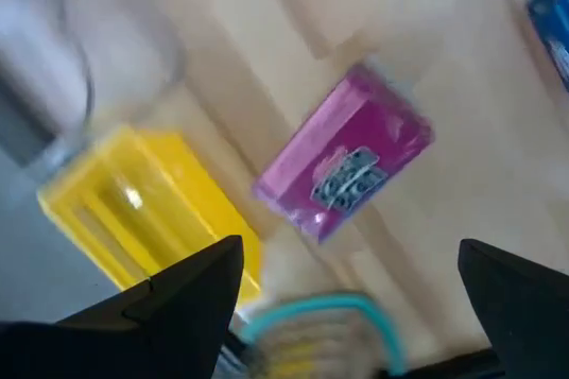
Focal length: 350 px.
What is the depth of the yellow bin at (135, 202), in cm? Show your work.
True size ≈ 11.5 cm
Edges: (106, 273), (219, 188)
Apparent size = √((219 − 106)² + (273 − 188)²) = 141 px
Depth = focal length × true size ÷ apparent size = 350 × 11.5 ÷ 141 = 28.5 cm
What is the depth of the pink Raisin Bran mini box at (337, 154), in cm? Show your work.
True size ≈ 3.8 cm
Edges: (305, 123), (376, 191)
Apparent size = √((376 − 305)² + (191 − 123)²) = 98 px
Depth = focal length × true size ÷ apparent size = 350 × 3.8 ÷ 98 = 13.6 cm
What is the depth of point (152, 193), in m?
0.303
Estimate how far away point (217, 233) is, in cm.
26.1
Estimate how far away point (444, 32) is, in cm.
21.9
